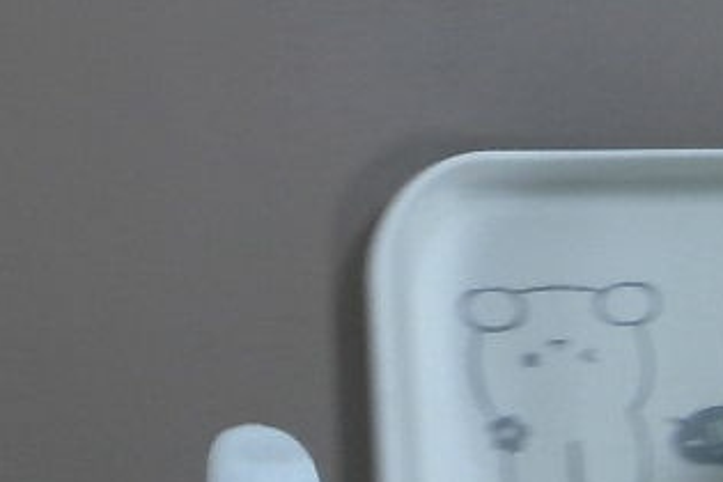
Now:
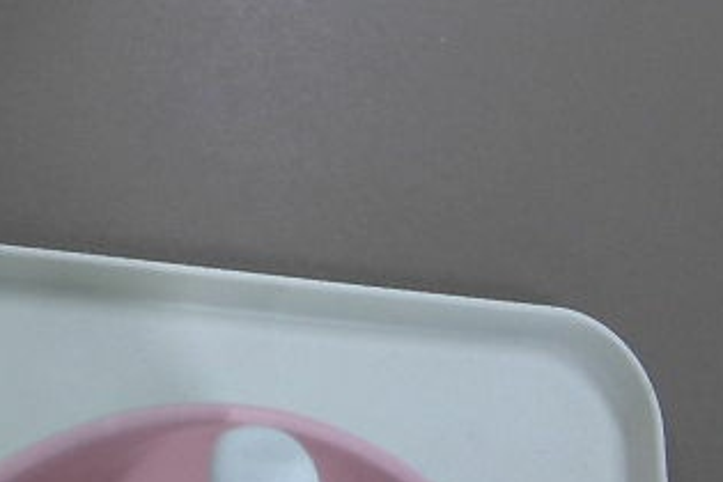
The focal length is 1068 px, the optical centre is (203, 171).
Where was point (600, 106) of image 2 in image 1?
out of view
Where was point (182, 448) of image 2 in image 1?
out of view
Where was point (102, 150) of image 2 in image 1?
out of view
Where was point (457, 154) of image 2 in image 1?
out of view
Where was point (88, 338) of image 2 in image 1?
out of view
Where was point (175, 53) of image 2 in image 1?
out of view
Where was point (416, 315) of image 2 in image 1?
out of view
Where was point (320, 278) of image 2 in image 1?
out of view
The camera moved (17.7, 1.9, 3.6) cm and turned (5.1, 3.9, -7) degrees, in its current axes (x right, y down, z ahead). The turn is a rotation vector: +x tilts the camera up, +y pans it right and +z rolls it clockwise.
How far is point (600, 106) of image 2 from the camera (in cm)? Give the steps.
Match in image 1: out of view, so can't triangulate
Depth ≈ 36.0 cm
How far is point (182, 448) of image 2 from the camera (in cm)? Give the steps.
Match in image 1: out of view, so can't triangulate
Depth ≈ 24.0 cm
